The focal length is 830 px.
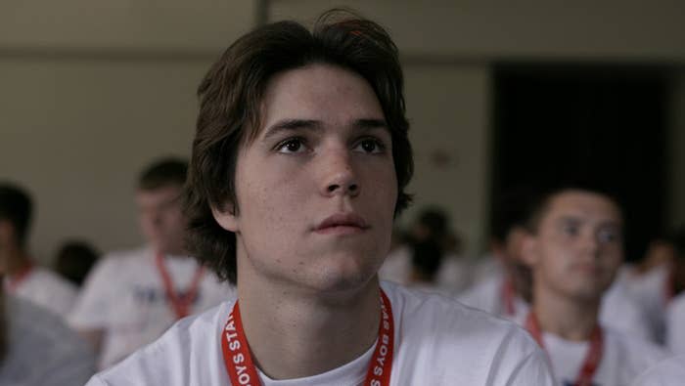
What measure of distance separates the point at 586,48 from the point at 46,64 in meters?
6.37

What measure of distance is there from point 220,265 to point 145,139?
314 inches

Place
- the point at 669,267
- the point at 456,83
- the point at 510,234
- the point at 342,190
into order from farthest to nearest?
the point at 456,83 > the point at 669,267 > the point at 510,234 > the point at 342,190

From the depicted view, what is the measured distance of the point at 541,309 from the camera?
3.35 meters

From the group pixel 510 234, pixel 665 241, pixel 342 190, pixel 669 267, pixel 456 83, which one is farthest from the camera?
pixel 456 83

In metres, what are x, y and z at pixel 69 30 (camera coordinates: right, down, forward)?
(-3.05, -1.82, 9.35)

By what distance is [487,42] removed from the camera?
9.64m

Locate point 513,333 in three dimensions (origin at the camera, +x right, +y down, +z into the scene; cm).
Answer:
(42, 35, 207)

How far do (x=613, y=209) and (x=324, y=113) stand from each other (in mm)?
1856

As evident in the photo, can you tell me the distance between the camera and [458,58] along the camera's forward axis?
988 centimetres

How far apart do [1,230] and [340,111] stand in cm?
381

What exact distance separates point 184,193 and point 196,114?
25 centimetres

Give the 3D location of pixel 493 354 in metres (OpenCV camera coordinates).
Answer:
(0.36, 0.39, 2.00)

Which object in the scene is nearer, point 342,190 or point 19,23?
point 342,190

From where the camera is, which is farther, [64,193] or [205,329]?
[64,193]

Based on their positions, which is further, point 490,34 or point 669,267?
point 490,34

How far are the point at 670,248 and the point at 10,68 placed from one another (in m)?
7.68

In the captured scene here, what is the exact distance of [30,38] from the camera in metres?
9.45

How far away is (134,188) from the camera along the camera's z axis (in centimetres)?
1012

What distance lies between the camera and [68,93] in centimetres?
1009

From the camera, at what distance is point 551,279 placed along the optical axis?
10.9 ft

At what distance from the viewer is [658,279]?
266 inches

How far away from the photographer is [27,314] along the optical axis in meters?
3.10
